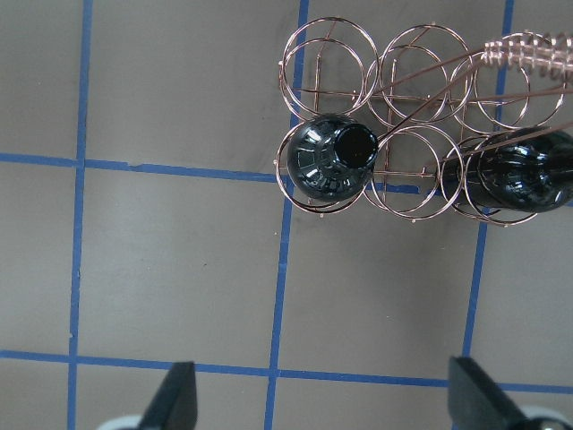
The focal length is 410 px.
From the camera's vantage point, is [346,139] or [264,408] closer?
[346,139]

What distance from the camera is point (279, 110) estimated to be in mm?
480

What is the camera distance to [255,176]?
0.49 m

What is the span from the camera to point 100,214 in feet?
1.60

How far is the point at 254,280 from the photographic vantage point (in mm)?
499

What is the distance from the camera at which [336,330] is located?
508 millimetres

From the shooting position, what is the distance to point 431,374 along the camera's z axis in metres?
0.52

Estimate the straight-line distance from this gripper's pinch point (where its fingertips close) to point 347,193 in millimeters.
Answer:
190

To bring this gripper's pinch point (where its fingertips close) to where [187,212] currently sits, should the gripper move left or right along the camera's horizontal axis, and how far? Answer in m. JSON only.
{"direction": "left", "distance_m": 0.134}

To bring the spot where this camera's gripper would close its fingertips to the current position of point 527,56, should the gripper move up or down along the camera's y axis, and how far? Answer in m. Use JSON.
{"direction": "up", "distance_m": 0.124}

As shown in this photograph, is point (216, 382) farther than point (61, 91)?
Yes

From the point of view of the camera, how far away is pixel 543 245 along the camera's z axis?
0.50 meters

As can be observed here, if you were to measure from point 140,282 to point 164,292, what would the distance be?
0.03 metres

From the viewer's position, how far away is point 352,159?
235 mm

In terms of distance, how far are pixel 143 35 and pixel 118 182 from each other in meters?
0.17

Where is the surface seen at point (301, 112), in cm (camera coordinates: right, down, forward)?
(1.1, -11.6, 48.2)

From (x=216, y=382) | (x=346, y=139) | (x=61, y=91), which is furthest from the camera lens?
(x=216, y=382)

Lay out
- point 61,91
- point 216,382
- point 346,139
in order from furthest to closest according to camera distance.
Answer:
point 216,382, point 61,91, point 346,139

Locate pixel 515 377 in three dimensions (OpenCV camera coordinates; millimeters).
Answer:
(282, 209, 520)

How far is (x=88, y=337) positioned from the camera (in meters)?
0.50

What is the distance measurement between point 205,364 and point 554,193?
0.42 meters

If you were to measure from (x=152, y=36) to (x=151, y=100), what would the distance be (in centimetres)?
7.2

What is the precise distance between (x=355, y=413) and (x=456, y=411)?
425mm

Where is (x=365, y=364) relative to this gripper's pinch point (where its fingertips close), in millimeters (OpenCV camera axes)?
(81, 129, 354)

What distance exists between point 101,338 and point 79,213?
15.3 centimetres

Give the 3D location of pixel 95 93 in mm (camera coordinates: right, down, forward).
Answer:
(-225, -136, 472)

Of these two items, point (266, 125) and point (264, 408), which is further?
point (264, 408)
